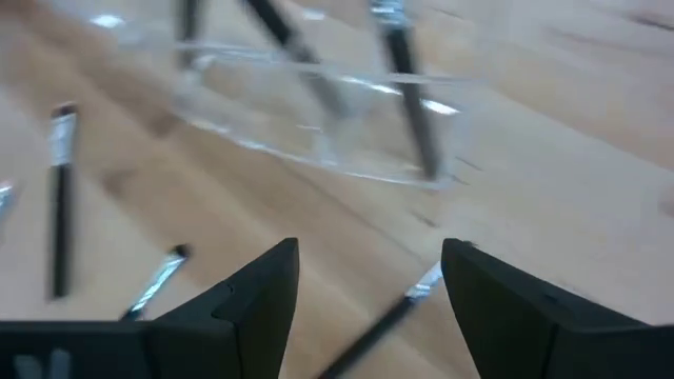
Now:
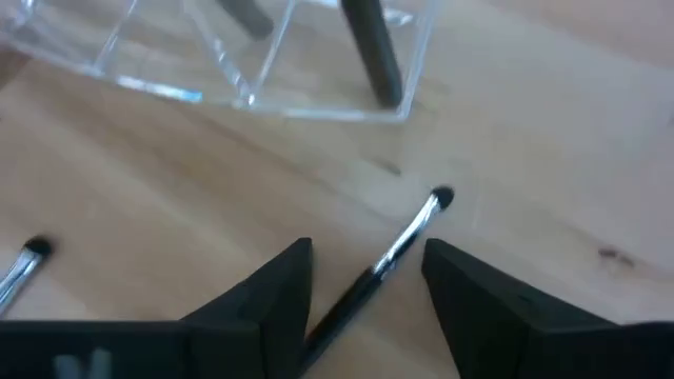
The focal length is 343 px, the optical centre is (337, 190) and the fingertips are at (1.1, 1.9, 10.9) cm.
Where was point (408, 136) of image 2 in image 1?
[445, 200]
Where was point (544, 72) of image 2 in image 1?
[562, 157]
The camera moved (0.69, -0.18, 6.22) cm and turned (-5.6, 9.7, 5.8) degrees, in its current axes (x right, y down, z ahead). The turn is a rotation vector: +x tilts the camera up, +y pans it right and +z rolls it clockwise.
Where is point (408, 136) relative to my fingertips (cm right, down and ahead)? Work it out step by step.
Match in image 1: (445, 200)
Lens distortion: too large to triangulate
Estimated depth ≈ 11.2 cm
Right of the camera = (x − centre x) × depth / focal length = (408 − 337) × 11.2 / 343 = 2.3 cm
Down from the camera = (y − centre y) × depth / focal length = (136 − 190) × 11.2 / 343 = -1.8 cm
Offset = (right, down, depth) − fingertips = (2.3, -1.8, 11.2) − (1.1, 1.9, 10.9) = (1.2, -3.7, 0.3) cm
Between the fingers? no
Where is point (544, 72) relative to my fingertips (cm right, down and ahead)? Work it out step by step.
Match in image 1: (562, 157)
Lens distortion: small
Corrected for the turn = (562, 157) rotated by (5.6, -9.7, -5.8) degrees = (484, 109)
Parallax in x = 484 − 544 = -60 px
Pixels from centre = 484 − 337 = 147 px
Depth = (focal length × move right − pixels from centre × move ahead) / parallax = (343 × 0.69 − 147 × 6.22) / (-60) = (236.67 − 914.34) / (-60) = -677.67 / (-60) = 11.3 cm
Right of the camera = (x − centre x) × depth / focal length = (544 − 337) × 11.3 / 343 = 6.8 cm
Down from the camera = (y − centre y) × depth / focal length = (72 − 190) × 11.3 / 343 = -3.9 cm
Offset = (right, down, depth) − fingertips = (6.8, -3.9, 11.3) − (1.1, 1.9, 10.9) = (5.7, -5.8, 0.4) cm
Between the fingers? no
